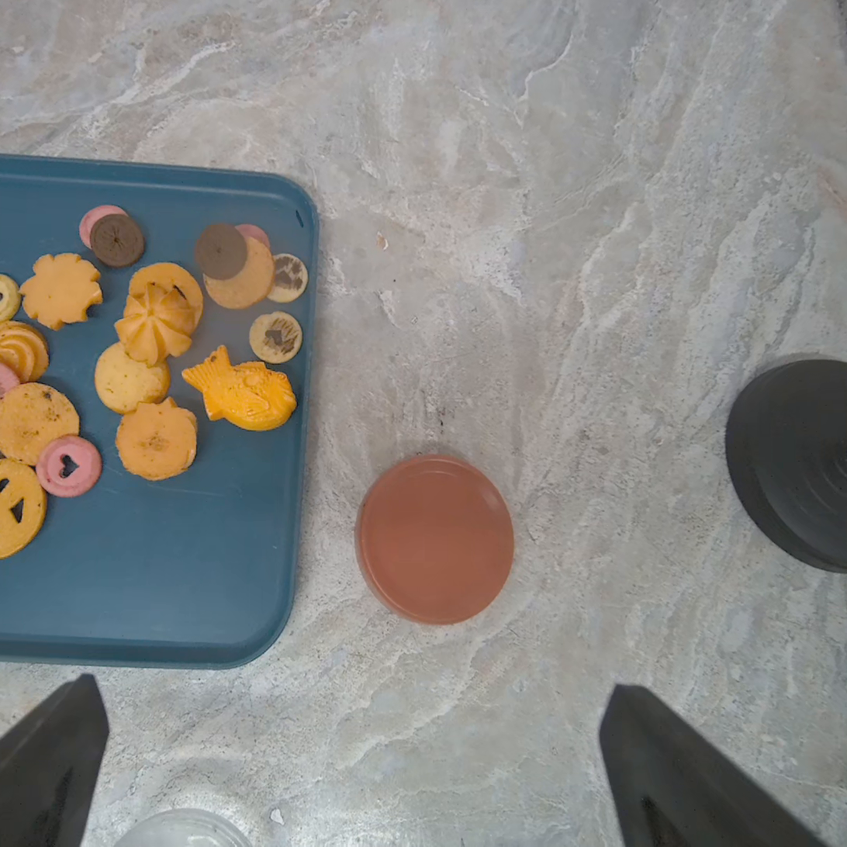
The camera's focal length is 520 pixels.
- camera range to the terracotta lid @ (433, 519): 28 centimeters
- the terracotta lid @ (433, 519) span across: 8 centimeters
